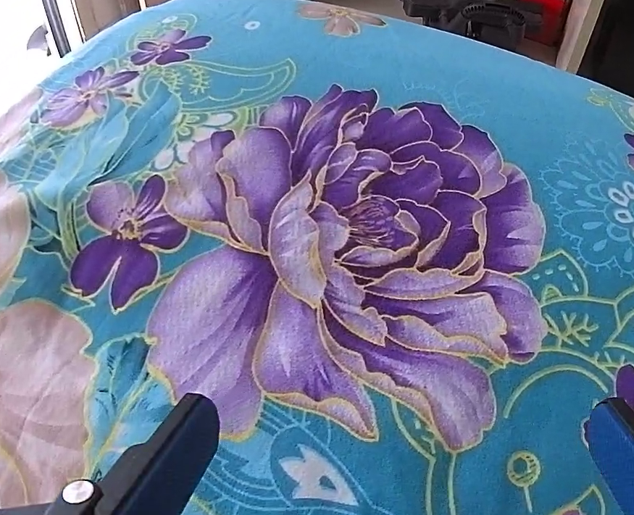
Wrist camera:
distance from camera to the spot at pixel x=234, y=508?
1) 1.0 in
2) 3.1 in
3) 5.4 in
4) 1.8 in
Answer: 3)
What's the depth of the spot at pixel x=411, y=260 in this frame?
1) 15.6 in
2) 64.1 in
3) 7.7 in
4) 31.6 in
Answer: 3)
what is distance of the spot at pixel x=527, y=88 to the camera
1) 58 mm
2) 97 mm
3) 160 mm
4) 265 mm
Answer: 4)
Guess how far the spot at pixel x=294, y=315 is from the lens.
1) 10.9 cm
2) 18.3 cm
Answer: 2)
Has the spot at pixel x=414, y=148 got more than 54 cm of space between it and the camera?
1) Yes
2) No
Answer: 2)
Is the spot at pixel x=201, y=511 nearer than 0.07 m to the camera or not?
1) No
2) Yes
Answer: 1)
